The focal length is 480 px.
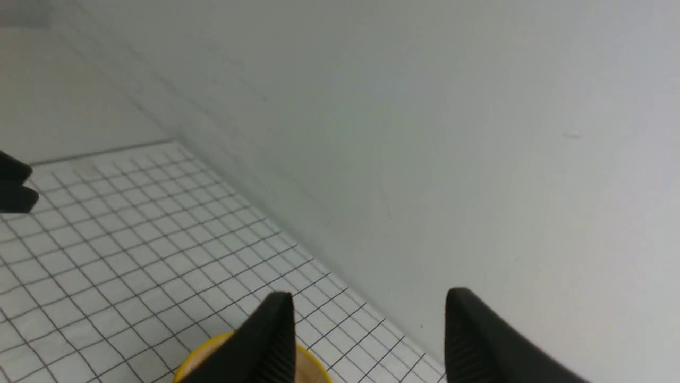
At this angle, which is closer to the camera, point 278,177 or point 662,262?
point 662,262

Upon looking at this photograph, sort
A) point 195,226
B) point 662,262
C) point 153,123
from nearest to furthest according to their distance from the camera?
point 662,262 → point 195,226 → point 153,123

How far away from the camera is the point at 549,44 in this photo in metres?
0.63

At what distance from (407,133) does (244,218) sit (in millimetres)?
429

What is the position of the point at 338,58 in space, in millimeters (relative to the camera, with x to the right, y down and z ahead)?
(-21, -244, 834)

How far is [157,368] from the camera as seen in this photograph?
2.240 feet

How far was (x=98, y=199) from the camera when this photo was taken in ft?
3.08

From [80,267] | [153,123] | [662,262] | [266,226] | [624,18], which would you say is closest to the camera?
[624,18]

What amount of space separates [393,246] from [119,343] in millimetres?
466

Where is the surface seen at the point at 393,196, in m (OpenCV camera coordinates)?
(0.077, -0.006, 0.850)

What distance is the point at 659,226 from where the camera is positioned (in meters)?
0.62

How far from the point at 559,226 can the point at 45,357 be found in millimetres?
727

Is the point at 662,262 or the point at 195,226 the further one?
the point at 195,226

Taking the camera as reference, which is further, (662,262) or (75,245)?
(75,245)

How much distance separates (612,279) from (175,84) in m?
0.97

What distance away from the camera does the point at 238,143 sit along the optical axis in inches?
41.83

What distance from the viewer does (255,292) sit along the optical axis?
870mm

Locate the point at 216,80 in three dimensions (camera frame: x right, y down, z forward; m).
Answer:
(-0.289, -0.259, 1.042)

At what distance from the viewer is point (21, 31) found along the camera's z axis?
1.32 m

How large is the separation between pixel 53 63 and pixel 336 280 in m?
0.94

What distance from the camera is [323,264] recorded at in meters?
1.00

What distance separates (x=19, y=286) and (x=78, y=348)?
0.15 m

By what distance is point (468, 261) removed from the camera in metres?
0.80
